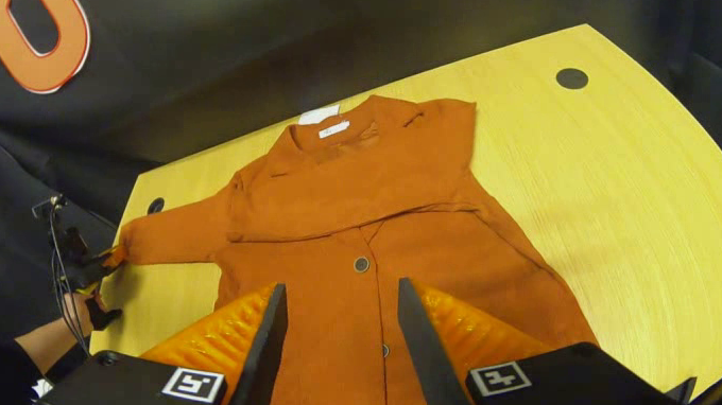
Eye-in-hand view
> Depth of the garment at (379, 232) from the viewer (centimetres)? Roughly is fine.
Maybe 45 centimetres.
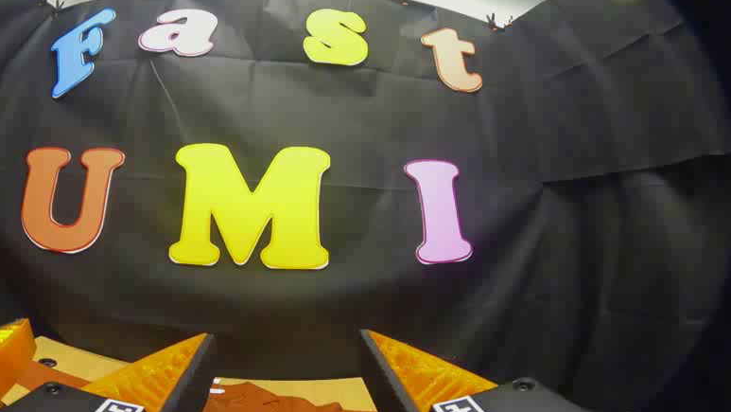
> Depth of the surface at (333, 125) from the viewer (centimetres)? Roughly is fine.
Maybe 76 centimetres.
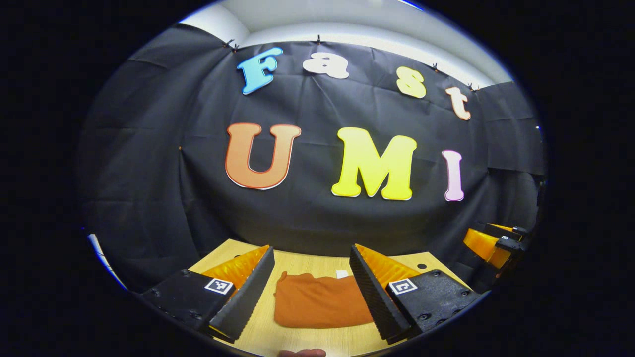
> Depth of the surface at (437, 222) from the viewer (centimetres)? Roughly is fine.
Maybe 59 centimetres.
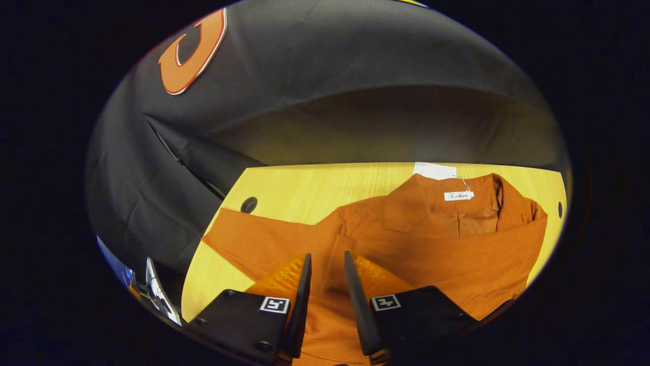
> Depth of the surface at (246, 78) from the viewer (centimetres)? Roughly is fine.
Maybe 17 centimetres.
